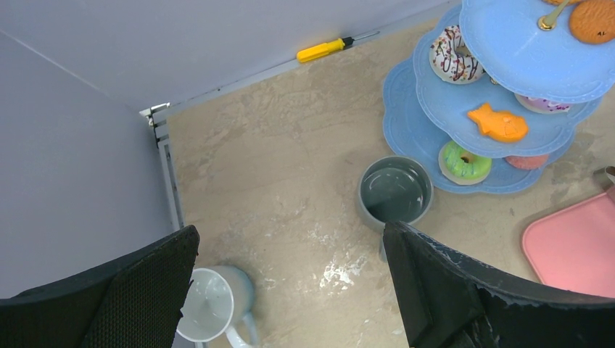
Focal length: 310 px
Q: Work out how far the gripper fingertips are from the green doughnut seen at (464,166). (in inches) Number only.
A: 13.4
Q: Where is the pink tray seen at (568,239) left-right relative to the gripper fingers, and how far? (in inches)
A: 13.8 to the right
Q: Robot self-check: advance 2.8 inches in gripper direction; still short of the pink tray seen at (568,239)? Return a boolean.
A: True
